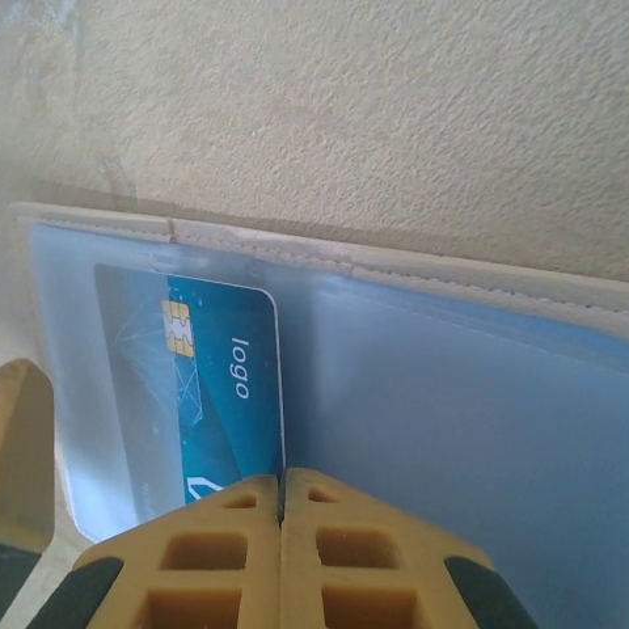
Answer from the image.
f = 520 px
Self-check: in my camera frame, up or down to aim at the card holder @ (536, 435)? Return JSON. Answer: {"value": "up"}
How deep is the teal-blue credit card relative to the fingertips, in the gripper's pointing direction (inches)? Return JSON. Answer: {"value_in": 0.8}
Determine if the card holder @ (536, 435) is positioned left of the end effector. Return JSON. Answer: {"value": false}
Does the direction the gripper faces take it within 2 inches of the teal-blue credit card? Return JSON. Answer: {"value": true}
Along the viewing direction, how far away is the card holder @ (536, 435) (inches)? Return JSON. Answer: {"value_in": 2.9}
